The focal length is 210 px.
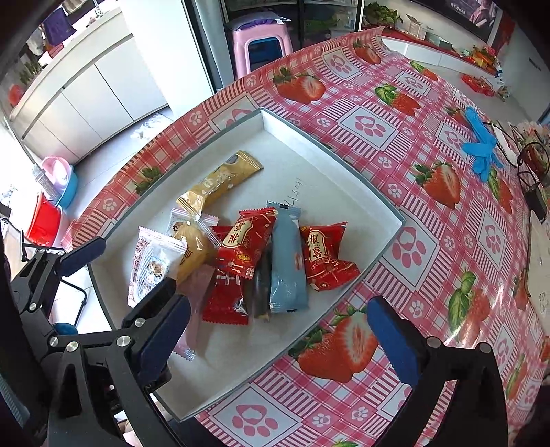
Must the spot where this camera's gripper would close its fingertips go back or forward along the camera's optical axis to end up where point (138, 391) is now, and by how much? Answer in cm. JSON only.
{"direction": "back", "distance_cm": 8.7}

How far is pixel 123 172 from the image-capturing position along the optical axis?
186 mm

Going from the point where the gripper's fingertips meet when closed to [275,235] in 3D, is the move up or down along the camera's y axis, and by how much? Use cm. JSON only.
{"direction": "up", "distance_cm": 3.6}

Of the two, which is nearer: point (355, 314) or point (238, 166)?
point (355, 314)

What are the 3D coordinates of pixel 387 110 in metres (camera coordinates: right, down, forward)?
(0.174, -0.197, 0.260)

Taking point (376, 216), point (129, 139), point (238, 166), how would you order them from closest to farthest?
point (376, 216) → point (238, 166) → point (129, 139)

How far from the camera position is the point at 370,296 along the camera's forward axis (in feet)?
0.604

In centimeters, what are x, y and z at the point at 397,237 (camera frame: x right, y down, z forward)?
(12.8, 0.2, 19.8)

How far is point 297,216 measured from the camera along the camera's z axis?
199 mm

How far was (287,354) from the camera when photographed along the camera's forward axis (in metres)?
0.173

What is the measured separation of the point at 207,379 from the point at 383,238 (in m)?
0.225

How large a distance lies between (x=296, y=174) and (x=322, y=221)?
2.38 inches

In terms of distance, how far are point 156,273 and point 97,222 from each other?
14.4cm

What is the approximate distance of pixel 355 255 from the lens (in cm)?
19.4

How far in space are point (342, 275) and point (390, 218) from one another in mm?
75

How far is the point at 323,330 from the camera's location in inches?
7.01

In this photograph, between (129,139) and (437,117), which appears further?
(129,139)

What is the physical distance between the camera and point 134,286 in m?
0.144

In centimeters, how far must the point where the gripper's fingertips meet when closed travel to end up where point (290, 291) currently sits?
4.5

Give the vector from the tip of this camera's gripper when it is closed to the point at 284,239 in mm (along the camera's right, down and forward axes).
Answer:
(5, -32, 52)

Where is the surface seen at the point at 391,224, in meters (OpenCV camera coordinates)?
(0.111, -0.010, 0.185)

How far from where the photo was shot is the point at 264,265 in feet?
0.595

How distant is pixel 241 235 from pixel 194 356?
0.129m

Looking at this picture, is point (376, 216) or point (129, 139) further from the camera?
point (129, 139)

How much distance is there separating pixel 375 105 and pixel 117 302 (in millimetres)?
450

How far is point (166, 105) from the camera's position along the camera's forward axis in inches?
40.30

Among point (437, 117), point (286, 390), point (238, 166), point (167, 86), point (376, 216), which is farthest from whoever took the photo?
point (167, 86)
